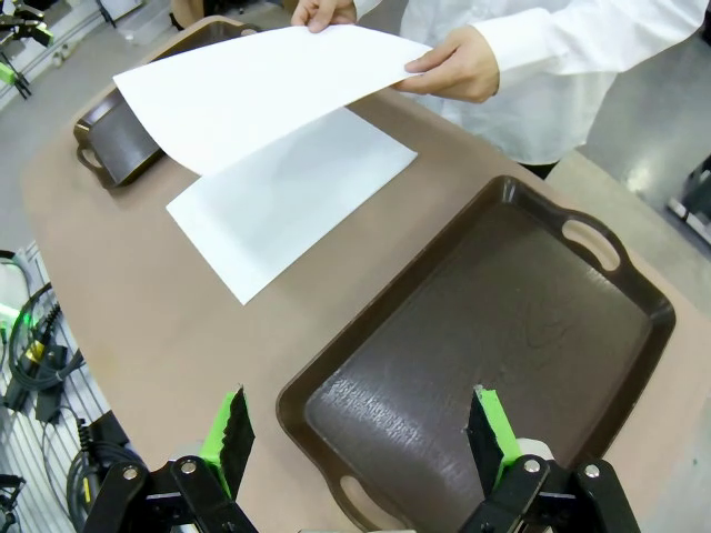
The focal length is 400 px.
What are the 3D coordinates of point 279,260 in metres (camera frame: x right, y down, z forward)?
(-0.094, -0.023, 0.472)

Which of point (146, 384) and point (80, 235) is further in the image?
point (80, 235)

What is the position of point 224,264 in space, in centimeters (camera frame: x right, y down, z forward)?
(-16.5, -1.9, 47.8)

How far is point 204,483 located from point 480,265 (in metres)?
0.402

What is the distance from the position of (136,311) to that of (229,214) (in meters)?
0.179

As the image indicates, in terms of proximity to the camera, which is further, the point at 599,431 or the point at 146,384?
the point at 146,384

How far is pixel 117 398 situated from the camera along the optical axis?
421 mm

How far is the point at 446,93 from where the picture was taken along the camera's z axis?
1.207 feet

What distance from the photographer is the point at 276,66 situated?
356mm

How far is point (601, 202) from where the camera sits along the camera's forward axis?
1.461 metres

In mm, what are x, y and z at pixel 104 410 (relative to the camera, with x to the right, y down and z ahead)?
(-426, 220, 556)

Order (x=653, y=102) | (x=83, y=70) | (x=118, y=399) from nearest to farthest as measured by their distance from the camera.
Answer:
(x=118, y=399)
(x=653, y=102)
(x=83, y=70)

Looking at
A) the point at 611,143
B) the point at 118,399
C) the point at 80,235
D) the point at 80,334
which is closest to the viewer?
the point at 118,399

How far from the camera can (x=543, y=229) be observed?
449mm

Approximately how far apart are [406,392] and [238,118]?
29.9 cm

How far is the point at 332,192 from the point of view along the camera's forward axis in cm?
50.5

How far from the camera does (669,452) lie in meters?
0.330

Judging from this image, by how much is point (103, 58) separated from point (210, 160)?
3.464 metres

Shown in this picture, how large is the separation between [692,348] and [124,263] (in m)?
0.765

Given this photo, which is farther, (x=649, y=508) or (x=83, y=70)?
(x=83, y=70)

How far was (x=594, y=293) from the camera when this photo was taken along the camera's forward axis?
0.410 metres

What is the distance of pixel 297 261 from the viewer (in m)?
0.469

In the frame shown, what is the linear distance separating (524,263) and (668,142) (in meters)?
2.020
